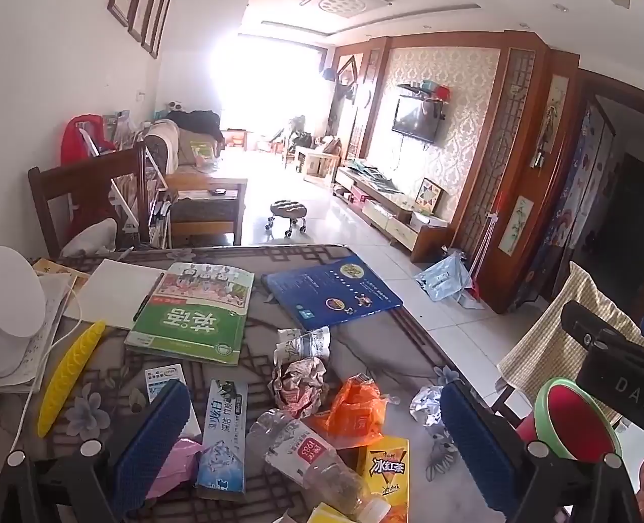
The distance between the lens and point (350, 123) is 4.3m.
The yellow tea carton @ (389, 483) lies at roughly 0.3m from the camera.
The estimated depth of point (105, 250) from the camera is 0.7m.
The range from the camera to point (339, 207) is 3.7m.
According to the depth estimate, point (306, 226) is 3.0m from the camera.
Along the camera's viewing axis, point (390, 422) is 0.4m out.
